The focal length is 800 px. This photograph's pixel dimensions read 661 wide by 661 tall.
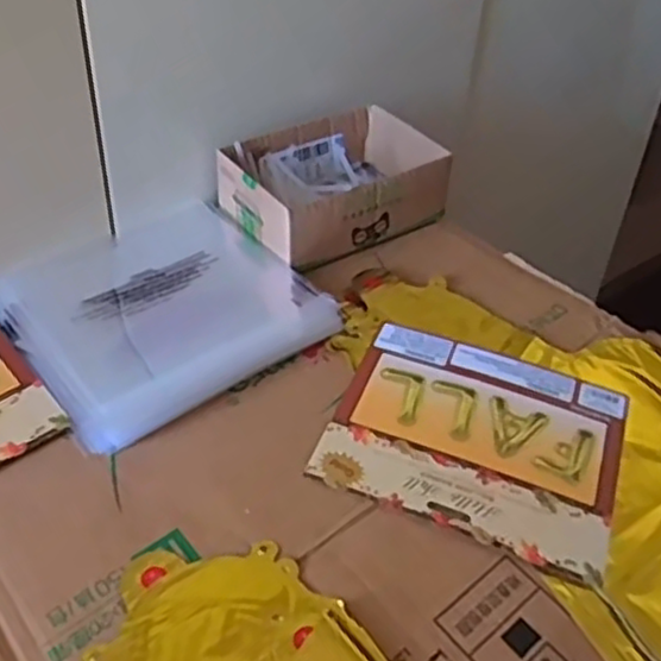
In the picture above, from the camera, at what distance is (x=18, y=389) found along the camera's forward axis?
0.586m

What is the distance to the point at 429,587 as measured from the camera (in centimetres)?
50.0

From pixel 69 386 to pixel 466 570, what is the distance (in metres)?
0.300

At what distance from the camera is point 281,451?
1.856 feet

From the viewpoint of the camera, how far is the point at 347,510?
533 mm

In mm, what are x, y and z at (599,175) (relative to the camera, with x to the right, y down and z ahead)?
(472, -274, 1403)

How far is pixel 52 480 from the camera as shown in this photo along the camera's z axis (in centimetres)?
53.5

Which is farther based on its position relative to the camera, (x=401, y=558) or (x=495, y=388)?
(x=495, y=388)

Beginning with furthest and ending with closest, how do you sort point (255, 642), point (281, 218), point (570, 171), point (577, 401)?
point (570, 171) > point (281, 218) > point (577, 401) > point (255, 642)

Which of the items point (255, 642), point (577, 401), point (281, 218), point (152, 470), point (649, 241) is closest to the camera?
point (255, 642)

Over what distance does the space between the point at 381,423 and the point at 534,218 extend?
901 millimetres

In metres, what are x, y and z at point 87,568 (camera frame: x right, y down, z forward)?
(-0.146, 0.142, 0.494)

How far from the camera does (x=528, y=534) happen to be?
529 millimetres

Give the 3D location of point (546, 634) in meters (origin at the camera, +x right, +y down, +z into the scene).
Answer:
(0.124, 0.173, 0.489)

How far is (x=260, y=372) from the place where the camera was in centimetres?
62.2

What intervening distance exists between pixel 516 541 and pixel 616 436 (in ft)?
0.425

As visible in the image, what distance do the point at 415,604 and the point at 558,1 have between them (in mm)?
1004

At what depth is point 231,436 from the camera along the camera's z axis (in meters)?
0.570

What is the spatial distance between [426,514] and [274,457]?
0.355 ft

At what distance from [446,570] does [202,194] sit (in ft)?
1.449

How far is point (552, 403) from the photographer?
0.609m

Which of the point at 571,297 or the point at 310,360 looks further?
the point at 571,297
